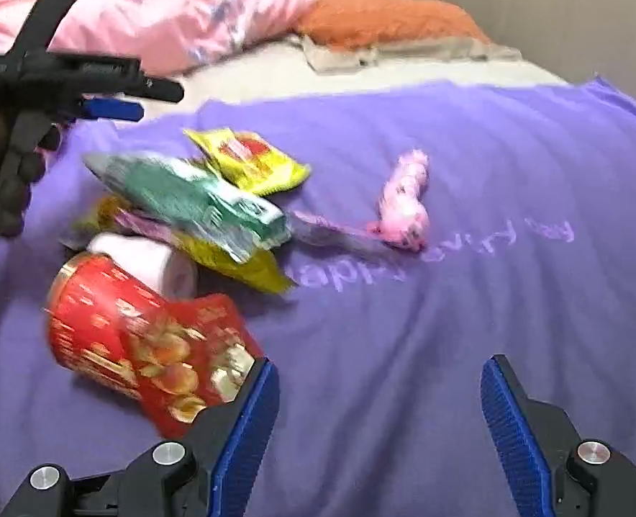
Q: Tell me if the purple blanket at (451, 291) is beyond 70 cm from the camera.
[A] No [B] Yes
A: A
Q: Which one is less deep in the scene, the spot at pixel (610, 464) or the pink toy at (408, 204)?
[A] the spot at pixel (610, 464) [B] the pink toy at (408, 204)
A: A
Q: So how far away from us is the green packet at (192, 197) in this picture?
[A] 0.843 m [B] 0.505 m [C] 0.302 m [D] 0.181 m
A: C
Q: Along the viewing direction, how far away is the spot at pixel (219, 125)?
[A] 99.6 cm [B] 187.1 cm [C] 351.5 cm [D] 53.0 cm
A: D
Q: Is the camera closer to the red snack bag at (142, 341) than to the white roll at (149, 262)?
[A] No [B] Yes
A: B
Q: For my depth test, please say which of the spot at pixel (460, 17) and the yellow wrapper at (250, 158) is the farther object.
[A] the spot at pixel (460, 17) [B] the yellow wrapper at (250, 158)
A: A
